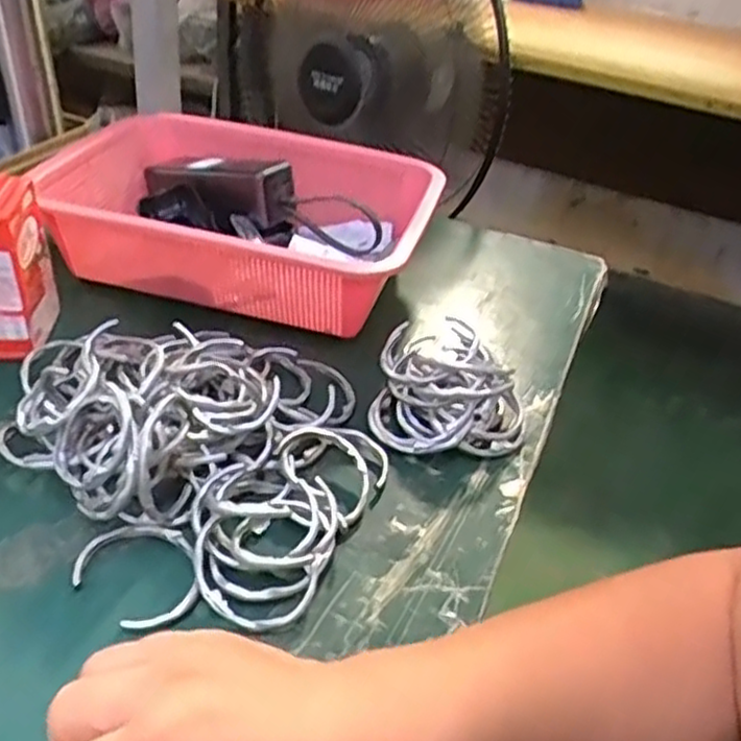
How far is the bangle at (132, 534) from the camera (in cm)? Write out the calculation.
Edge pixels: (70, 582), (198, 582)
Physical size ≈ 6.5 cm
Apparent size = 198 − 70 = 128 px
Focal length ≈ 750 px
Distance from the camera = focal length × physical size / apparent size = 750 × 6.5 / 128 = 38.1 cm
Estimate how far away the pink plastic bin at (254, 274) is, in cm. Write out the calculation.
Edge pixels: (30, 170), (410, 254)
Physical size ≈ 32.4 cm
Apparent size = √((410 − 30)² + (254 − 170)²) = 389 px
Distance from the camera = focal length × physical size / apparent size = 750 × 32.4 / 389 = 62.5 cm
